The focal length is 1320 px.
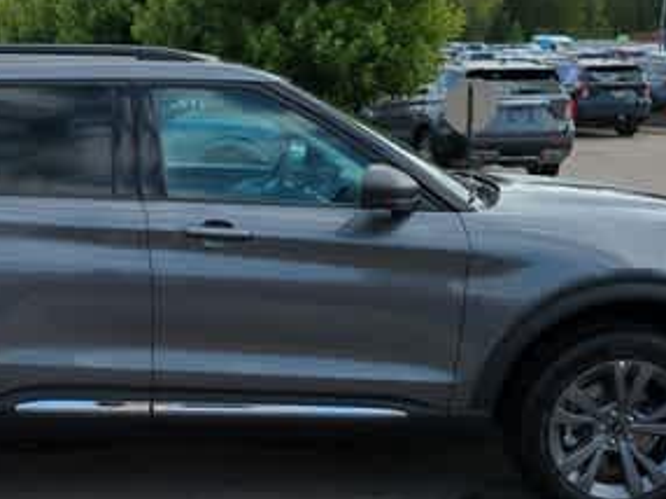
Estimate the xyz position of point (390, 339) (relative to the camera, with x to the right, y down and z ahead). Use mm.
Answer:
(213, 340, 5066)

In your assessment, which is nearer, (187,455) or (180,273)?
(180,273)

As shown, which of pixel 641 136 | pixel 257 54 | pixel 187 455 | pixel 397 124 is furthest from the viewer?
pixel 641 136

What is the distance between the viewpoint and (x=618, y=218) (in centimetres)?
528

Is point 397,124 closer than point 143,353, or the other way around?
point 143,353

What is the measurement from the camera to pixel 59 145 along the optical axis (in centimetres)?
498

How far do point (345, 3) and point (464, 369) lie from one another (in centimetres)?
990

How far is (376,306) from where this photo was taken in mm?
5043

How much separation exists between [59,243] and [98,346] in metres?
0.42

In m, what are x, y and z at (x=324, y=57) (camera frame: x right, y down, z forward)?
(-0.10, -2.05, 14.38)

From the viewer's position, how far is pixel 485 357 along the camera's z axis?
201 inches

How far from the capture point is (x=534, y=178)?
6163 mm

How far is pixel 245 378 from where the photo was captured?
5.00 metres

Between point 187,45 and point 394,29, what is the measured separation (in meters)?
2.45

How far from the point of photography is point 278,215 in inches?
197

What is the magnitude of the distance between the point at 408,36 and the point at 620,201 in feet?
31.6

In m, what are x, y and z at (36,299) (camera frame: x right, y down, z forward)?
(-1.11, 0.18, 4.86)

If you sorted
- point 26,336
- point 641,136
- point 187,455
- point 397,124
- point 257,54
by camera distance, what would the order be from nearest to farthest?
point 26,336 → point 187,455 → point 257,54 → point 397,124 → point 641,136

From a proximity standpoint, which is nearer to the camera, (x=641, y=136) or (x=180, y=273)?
(x=180, y=273)

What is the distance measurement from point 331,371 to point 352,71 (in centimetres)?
994

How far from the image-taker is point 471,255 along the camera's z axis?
508 cm

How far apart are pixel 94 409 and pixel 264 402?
0.65 meters

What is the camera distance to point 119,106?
197 inches
